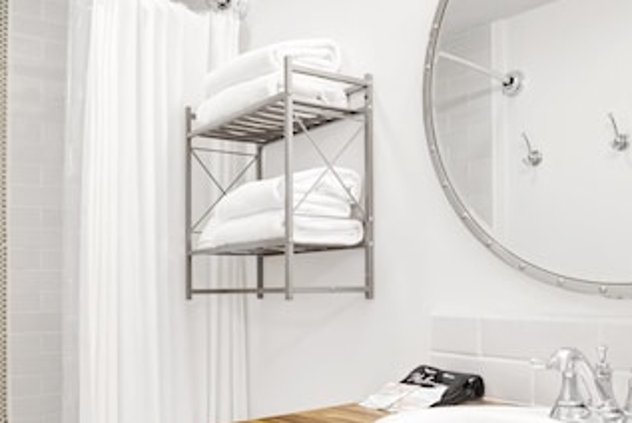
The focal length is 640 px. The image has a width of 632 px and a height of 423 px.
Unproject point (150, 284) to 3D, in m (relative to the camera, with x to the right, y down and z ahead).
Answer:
(-0.44, 0.19, 1.66)

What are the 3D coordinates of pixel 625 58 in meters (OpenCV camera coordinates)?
(0.51, -0.25, 1.22)

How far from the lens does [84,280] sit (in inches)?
61.7

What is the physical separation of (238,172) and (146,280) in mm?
472

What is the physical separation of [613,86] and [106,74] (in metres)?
1.15

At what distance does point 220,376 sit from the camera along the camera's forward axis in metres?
1.83

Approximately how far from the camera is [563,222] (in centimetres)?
125

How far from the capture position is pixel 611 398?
3.42 ft

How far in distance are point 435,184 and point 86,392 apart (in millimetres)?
973

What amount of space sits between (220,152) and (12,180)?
1015 millimetres

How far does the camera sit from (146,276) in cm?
166

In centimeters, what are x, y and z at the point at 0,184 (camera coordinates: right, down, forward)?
(-121, -11, 236)

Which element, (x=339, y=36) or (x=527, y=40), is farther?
(x=339, y=36)

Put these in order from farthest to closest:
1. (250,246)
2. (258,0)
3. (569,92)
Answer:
(258,0)
(250,246)
(569,92)

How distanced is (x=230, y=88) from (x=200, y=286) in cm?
57

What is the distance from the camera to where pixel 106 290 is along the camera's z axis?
1.59 meters

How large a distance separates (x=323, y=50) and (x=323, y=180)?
1.05ft

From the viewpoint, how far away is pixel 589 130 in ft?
4.07

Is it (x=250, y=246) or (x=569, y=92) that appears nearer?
(x=569, y=92)

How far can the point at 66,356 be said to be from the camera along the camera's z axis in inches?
61.1

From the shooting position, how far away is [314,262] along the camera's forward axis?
174 cm

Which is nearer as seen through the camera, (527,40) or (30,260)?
(527,40)

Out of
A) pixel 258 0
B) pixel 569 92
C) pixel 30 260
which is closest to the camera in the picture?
pixel 569 92
